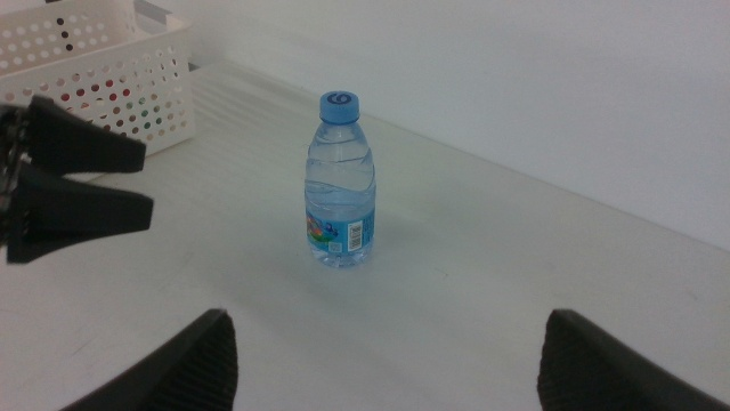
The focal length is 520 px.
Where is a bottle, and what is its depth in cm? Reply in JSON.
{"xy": [340, 169], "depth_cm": 42.7}
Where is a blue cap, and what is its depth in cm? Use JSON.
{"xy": [338, 103], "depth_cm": 40.5}
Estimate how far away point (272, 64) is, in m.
0.836
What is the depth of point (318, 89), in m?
0.796
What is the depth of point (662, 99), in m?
0.502
